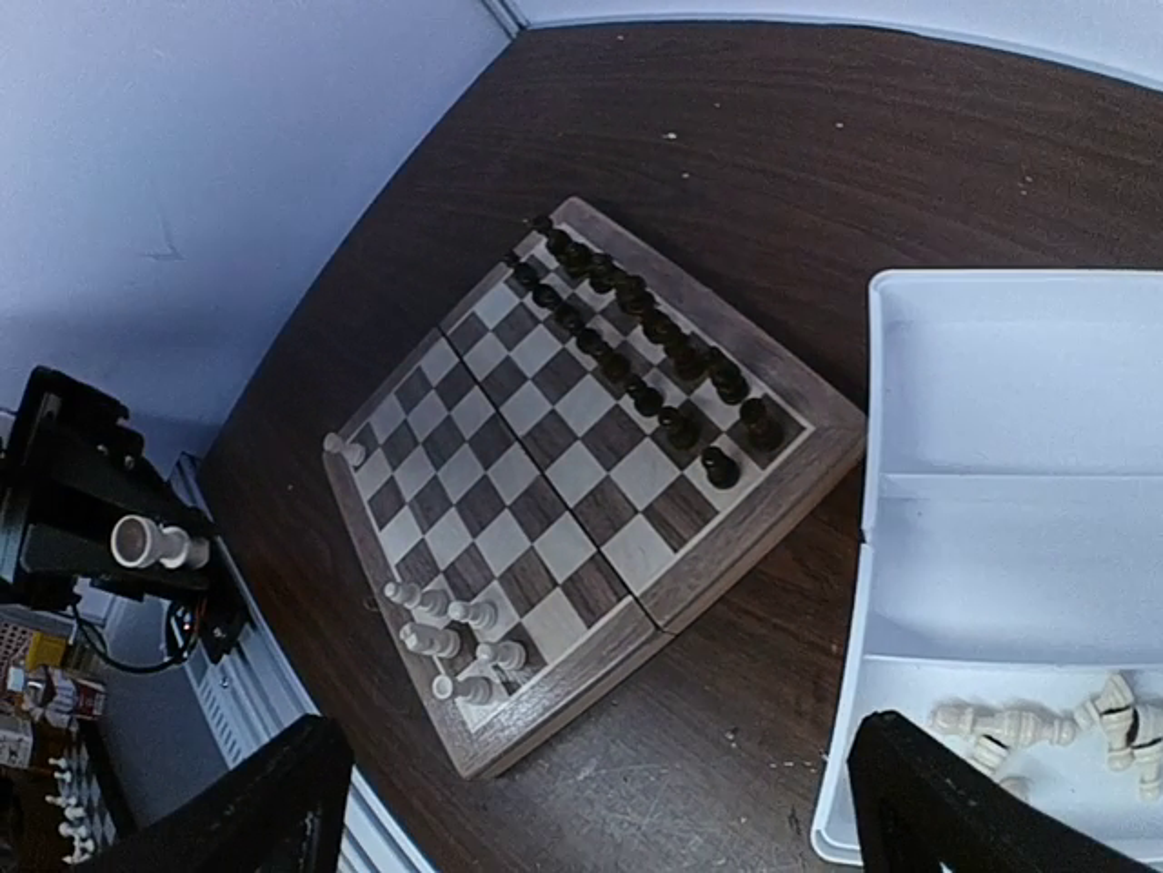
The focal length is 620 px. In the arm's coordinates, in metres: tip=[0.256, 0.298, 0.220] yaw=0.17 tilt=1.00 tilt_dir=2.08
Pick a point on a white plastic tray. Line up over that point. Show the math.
White plastic tray: pixel (1011, 577)
Where the gripper would land: (807, 736)
Gap right in the picture ≈ 0.107 m
Gap up in the picture ≈ 0.055 m
Picture right, in the arm's axes = (cos(yaw), sin(yaw)) = (cos(0.17), sin(0.17)) = (0.986, 0.169)
Picture up, in the arm's axes = (-sin(yaw), cos(yaw)) = (-0.169, 0.986)
Move = gap right × picture right + gap up × picture up = 0.107 × (0.986, 0.169) + 0.055 × (-0.169, 0.986) = (0.096, 0.072) m
New position = tip + move = (0.256, 0.298) + (0.096, 0.072) = (0.352, 0.370) m
Length of the move = √(0.096² + 0.072²) = 0.120 m
Lined up before the move (within 0.02 m)? 0.120 ≥ 0.02, so no
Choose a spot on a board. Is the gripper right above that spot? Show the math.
Board: pixel (511, 486)
Where the gripper would land: (807, 736)
Gap right in the picture ≈ -0.148 m
Gap up in the picture ≈ 0.150 m
Picture right, in the arm's axes = (cos(yaw), sin(yaw)) = (cos(0.17), sin(0.17)) = (0.986, 0.169)
Picture up, in the arm's axes = (-sin(yaw), cos(yaw)) = (-0.169, 0.986)
Move = gap right × picture right + gap up × picture up = -0.148 × (0.986, 0.169) + 0.150 × (-0.169, 0.986) = (-0.171, 0.123) m
New position = tip + move = (0.256, 0.298) + (-0.171, 0.123) = (0.085, 0.421) m
Length of the move = √((-0.171)² + 0.123²) = 0.211 m
Lined up (within 0.02 m)? 0.211 ≥ 0.02, so no
